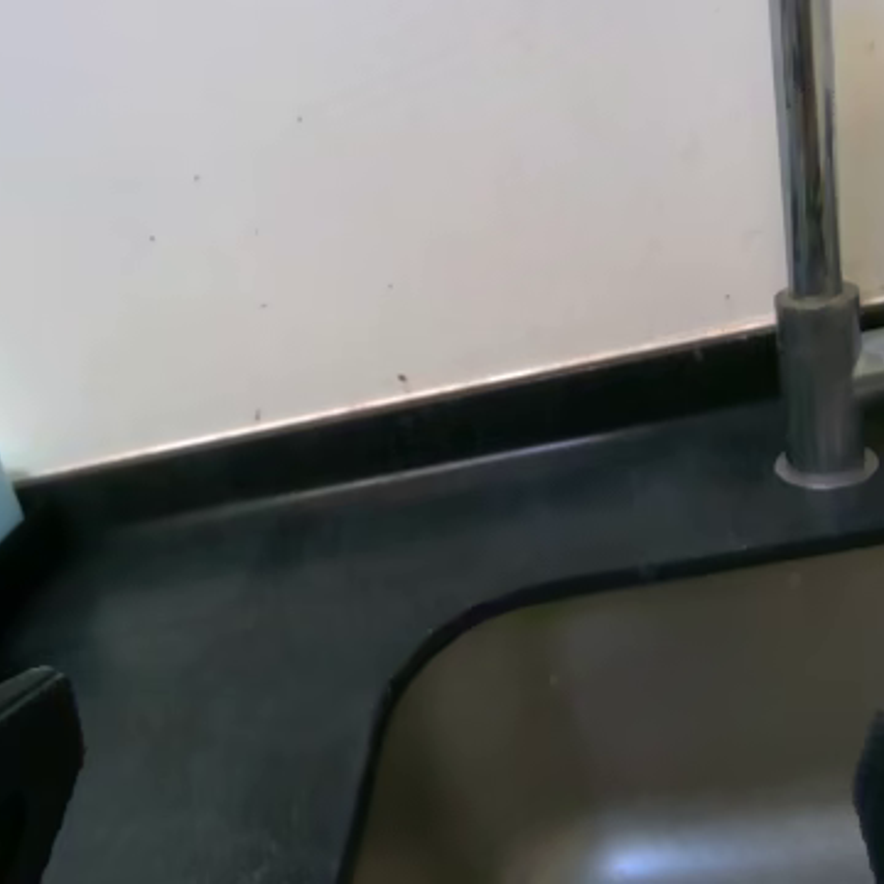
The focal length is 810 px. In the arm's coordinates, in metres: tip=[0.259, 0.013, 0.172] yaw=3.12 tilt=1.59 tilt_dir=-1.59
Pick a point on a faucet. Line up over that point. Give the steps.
Faucet: at (845, 367)
Going straight down, the gripper lands: below the picture
Error right in the picture ≈ 0.143 m
Error up in the picture ≈ 0.276 m
Picture right, in the arm's axes = (cos(yaw), sin(yaw)) = (cos(3.12), sin(3.12)) = (-1.000, 0.022)
Picture up, in the arm's axes = (-sin(yaw), cos(yaw)) = (-0.022, -1.000)
Move = error right × picture right + error up × picture up = 0.143 × (-1.000, 0.022) + 0.276 × (-0.022, -1.000) = (-0.149, -0.273) m
Goal = tip + move = (0.259, 0.013) + (-0.149, -0.273) = (0.110, -0.260) m
Length of the move = √((-0.149)² + (-0.273)²) = 0.311 m
Lined up before the move (within 0.02 m)? 0.311 ≥ 0.02, so no
